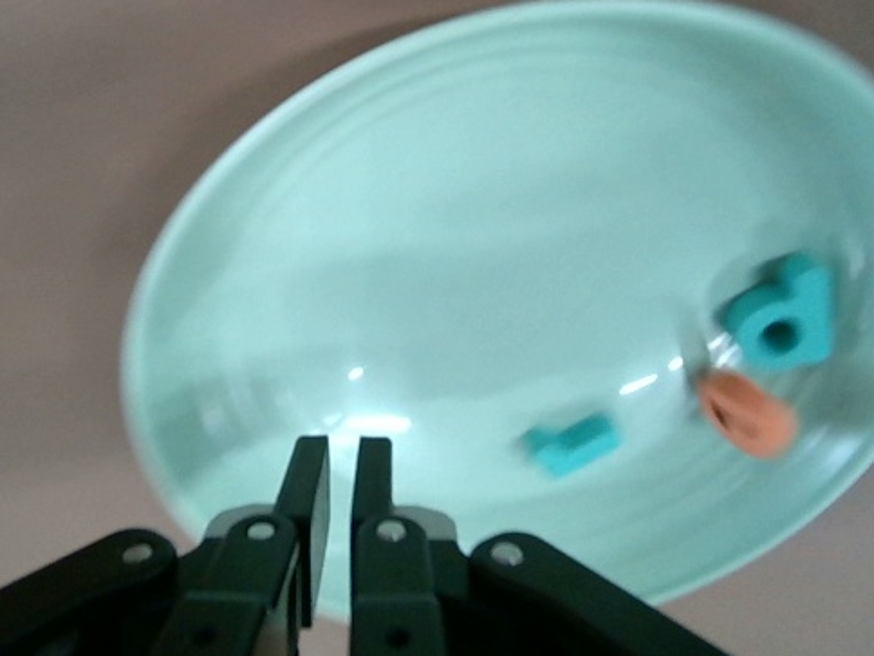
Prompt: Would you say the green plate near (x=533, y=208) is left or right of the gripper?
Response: Right.

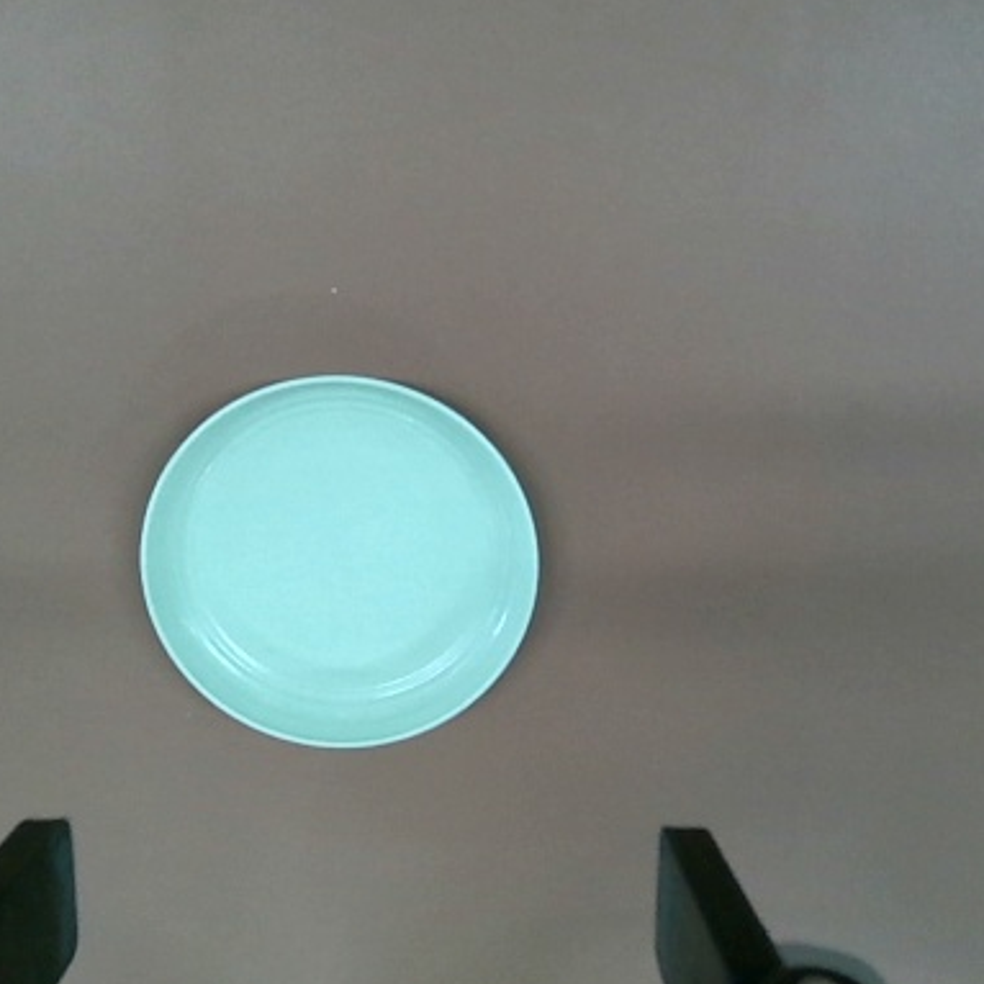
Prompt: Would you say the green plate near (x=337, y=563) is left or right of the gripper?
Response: Left.

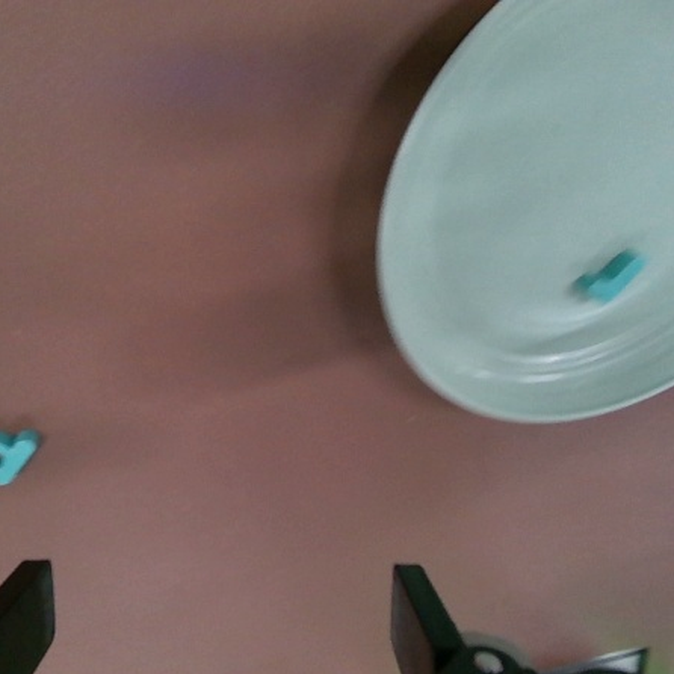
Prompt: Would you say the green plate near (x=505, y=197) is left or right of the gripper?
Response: Right.

